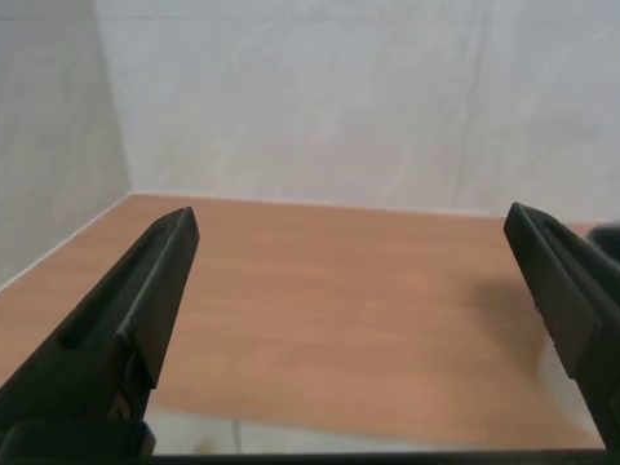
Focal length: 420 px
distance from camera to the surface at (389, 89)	862 mm
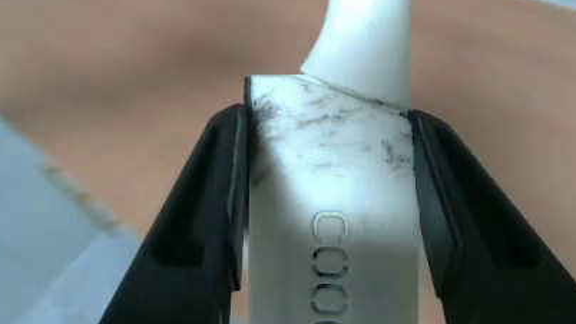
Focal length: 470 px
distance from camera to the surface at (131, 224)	584 mm
